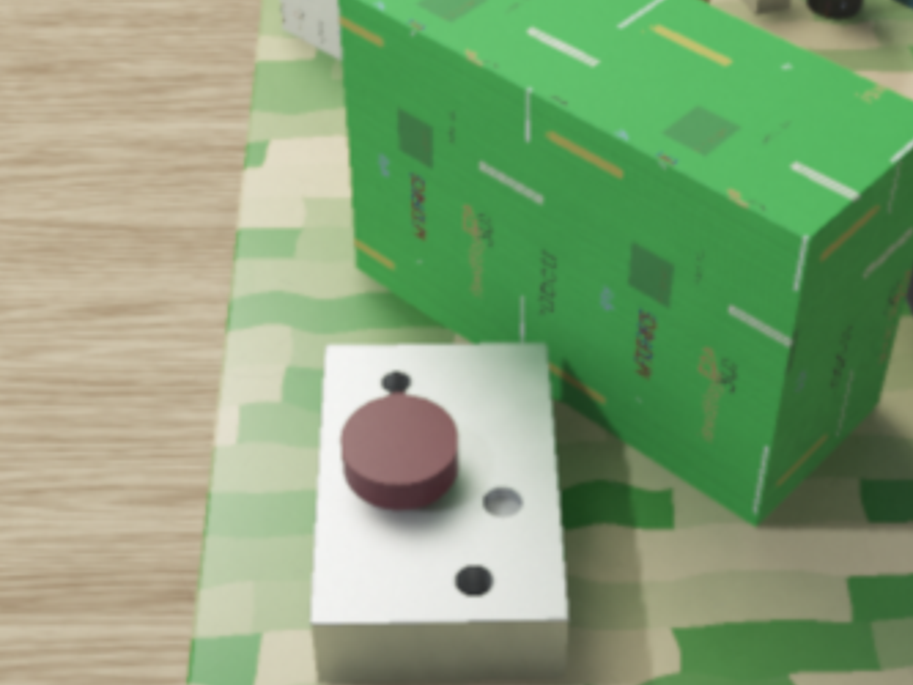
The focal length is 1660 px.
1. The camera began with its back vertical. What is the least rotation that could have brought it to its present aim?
46 degrees
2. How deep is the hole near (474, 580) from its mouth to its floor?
1.9 cm
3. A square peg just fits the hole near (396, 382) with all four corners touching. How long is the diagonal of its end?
1.4 cm
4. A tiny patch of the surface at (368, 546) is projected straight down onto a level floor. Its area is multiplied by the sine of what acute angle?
90 degrees
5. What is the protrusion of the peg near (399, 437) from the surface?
1.6 cm
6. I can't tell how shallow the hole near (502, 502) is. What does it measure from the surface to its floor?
0.7 cm
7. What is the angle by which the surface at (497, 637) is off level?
90 degrees
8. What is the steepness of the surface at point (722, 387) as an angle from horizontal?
90 degrees
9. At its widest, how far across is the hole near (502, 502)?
1.6 cm
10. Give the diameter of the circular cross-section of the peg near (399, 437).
4.8 cm
